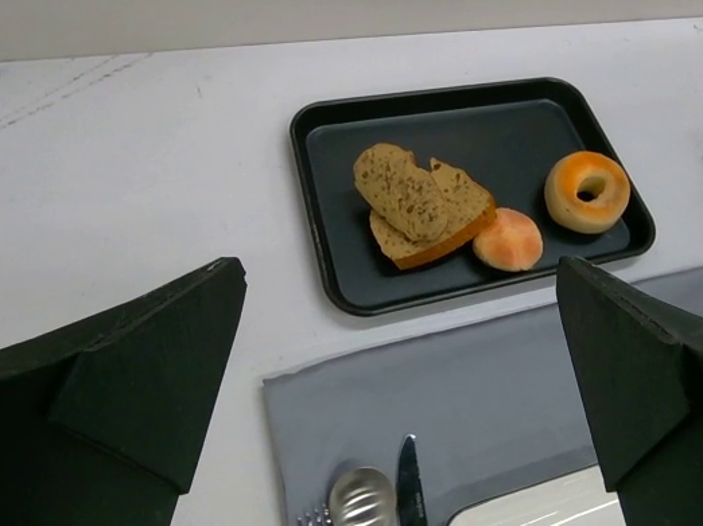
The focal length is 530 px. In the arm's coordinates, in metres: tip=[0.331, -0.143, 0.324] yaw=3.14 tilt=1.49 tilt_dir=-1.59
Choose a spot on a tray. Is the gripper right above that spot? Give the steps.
Tray: at (325, 261)
Where the gripper would land: (348, 456)
Offset right in the image ~ -0.031 m
Offset up in the image ~ 0.158 m
Image right, in the arm's axes = (cos(yaw), sin(yaw)) = (cos(3.14), sin(3.14)) = (-1.000, 0.002)
Image up, in the arm's axes = (-sin(yaw), cos(yaw)) = (-0.002, -1.000)
Move = offset right * image right + offset up * image up = -0.031 * (-1.000, 0.002) + 0.158 * (-0.002, -1.000) = (0.031, -0.158) m
Goal = tip + move = (0.331, -0.143) + (0.031, -0.158) = (0.362, -0.301) m
Distance to move = sqrt(0.031**2 + (-0.158)**2) = 0.161 m
Lined up (within 0.02 m)? 0.161 >= 0.02, so no
